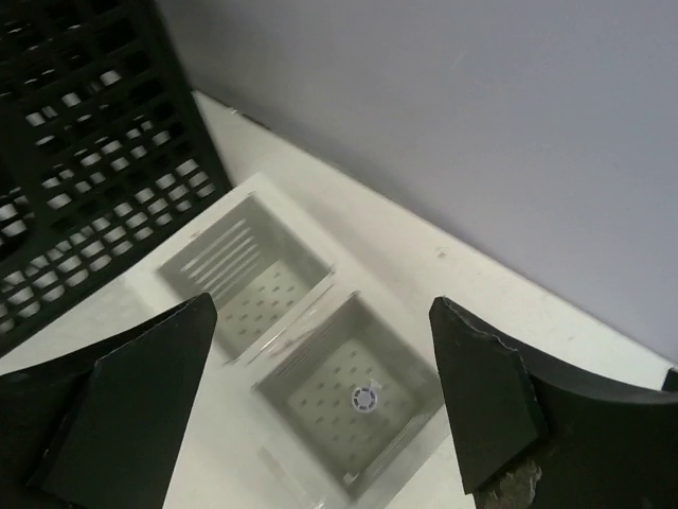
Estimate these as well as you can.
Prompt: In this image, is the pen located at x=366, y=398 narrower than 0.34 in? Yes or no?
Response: no

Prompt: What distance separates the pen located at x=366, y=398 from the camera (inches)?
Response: 13.0 in

